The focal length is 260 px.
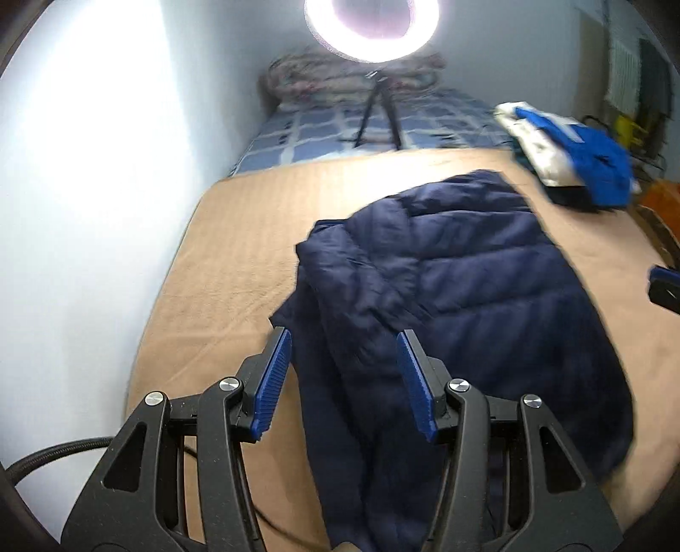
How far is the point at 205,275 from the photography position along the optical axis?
0.33 metres

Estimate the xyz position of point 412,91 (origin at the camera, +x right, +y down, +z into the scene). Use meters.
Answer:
(0.327, -0.803, 0.936)

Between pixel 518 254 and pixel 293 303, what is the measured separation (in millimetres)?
289

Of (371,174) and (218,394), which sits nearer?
(218,394)

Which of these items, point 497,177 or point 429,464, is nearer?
point 429,464

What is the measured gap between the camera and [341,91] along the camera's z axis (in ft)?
2.89

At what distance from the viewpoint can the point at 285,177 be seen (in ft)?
1.59

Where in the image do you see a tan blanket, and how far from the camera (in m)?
[237,254], 0.349 m

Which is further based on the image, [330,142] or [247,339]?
[330,142]

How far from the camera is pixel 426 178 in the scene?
0.43 metres

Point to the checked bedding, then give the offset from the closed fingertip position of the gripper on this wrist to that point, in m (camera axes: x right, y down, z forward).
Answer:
(323, 131), offset (-0.050, -0.465, 0.593)

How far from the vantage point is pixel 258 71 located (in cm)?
78.4

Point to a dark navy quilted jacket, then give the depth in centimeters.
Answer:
(459, 297), 25.6 centimeters

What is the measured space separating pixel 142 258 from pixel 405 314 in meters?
0.34

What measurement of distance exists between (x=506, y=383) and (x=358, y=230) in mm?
249

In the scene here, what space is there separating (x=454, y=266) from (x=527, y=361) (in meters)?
0.14

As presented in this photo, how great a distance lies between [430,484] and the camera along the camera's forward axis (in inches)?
5.48

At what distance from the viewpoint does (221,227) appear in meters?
0.39

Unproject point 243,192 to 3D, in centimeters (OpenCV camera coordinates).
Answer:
(-18.7, -15.3, 46.7)

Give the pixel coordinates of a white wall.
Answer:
(85, 212)

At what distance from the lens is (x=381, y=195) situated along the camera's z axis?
1.334ft
